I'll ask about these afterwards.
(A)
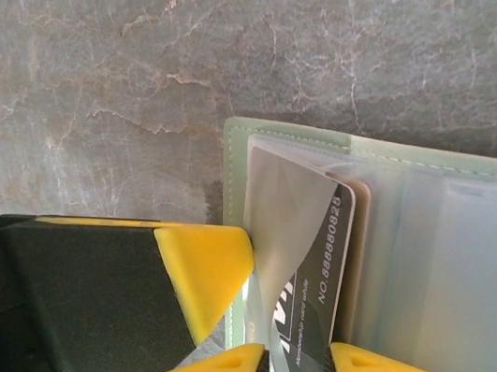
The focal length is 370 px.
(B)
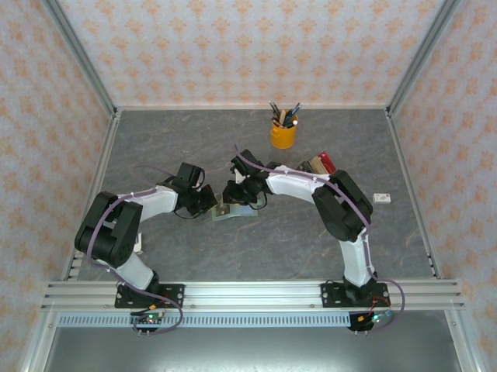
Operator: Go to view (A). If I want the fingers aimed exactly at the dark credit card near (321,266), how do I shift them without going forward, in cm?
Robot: Right by 0.7 centimetres; up by 1.7 centimetres
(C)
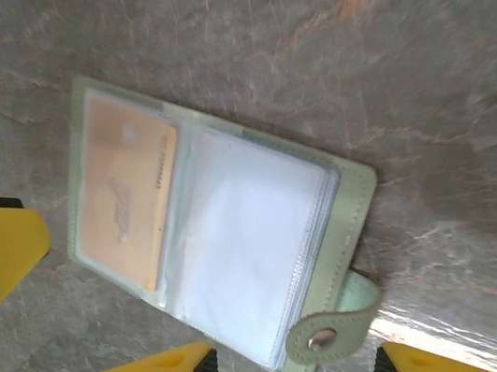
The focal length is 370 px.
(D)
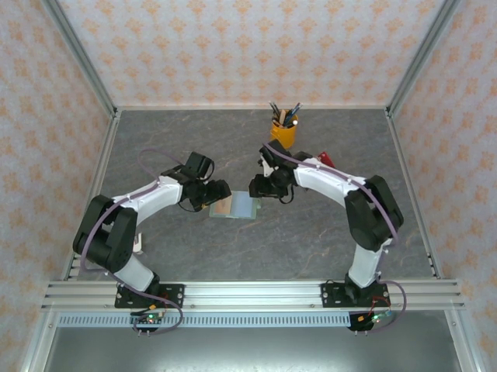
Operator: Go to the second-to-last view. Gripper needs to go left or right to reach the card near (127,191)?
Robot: Left
